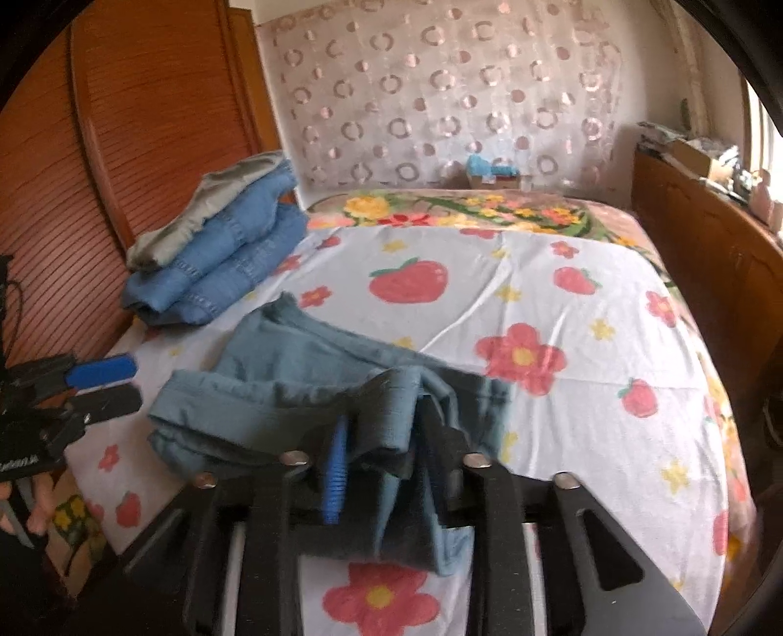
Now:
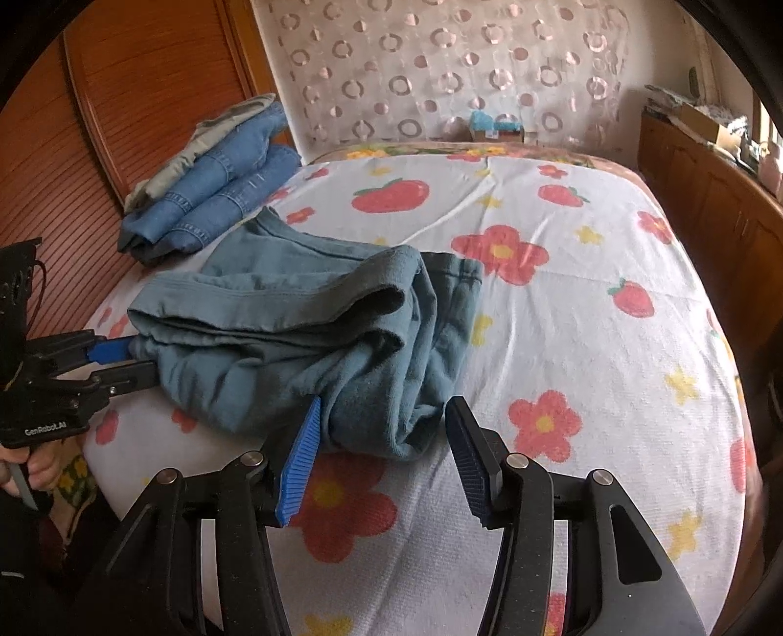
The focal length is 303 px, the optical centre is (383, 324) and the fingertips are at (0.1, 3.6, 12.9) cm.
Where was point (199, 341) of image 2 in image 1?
[230, 457]
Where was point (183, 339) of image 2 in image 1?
[212, 451]
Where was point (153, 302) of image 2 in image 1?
[175, 409]
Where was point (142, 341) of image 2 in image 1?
[165, 442]
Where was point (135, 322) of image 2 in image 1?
[156, 425]
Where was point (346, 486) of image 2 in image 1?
[394, 589]
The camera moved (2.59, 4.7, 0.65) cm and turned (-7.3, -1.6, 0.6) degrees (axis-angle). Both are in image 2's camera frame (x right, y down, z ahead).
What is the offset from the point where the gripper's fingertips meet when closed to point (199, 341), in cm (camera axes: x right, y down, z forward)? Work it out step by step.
Match in image 1: (230, 457)
Lens distortion: too large to triangulate
Estimated depth ≈ 15.1 cm
Right of the camera ≈ -10.6 cm
Down from the camera ≈ 1.0 cm
Offset = (right, down, depth) − fingertips = (-10.6, 1.0, 15.1) − (0.1, 3.6, 12.9) = (-10.7, -2.6, 2.2) cm
Is that point where the fingertips would close? no
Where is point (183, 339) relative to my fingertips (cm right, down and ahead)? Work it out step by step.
Match in image 1: (212, 451)
Lens distortion: too large to triangulate
Estimated depth ≈ 15.3 cm
Right of the camera ≈ -12.1 cm
Down from the camera ≈ 0.9 cm
Offset = (right, down, depth) − fingertips = (-12.1, 0.9, 15.3) − (0.1, 3.6, 12.9) = (-12.2, -2.7, 2.4) cm
Is that point where the fingertips would close? no
